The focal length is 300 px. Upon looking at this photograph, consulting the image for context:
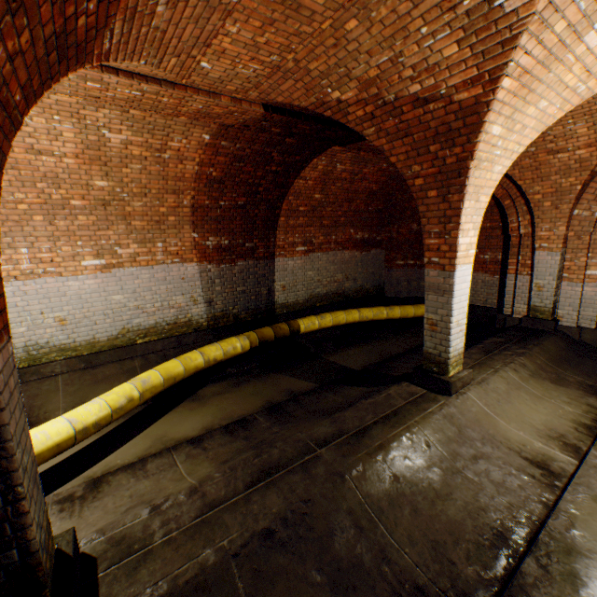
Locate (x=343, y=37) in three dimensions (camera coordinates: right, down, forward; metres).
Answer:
(0.46, -2.66, 3.04)

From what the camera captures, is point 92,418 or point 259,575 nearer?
point 259,575

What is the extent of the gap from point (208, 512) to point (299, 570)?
89cm

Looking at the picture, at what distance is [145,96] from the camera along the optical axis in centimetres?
396

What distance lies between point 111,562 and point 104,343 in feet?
15.6

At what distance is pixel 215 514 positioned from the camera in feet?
8.57

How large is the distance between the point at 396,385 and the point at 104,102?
5864mm

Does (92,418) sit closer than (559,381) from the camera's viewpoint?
Yes

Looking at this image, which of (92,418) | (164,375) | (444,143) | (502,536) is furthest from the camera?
(164,375)

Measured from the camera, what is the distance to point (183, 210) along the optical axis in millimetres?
6445

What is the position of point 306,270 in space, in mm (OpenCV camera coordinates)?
(236, -845, 8867)

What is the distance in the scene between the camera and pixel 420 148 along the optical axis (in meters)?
3.82

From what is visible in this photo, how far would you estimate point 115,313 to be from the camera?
616 centimetres

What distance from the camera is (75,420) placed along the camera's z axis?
12.4 ft

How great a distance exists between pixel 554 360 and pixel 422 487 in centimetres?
462

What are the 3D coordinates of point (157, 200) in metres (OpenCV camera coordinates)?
(-2.86, -1.99, 6.05)

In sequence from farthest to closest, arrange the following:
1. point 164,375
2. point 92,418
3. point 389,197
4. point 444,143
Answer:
1. point 389,197
2. point 164,375
3. point 92,418
4. point 444,143

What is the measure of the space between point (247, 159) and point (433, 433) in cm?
597

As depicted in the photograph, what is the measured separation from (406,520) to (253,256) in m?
6.30

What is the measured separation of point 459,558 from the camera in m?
2.50

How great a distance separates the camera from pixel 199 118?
4723 mm

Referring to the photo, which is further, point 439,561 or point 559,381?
point 559,381

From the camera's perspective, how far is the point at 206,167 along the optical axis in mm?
6074
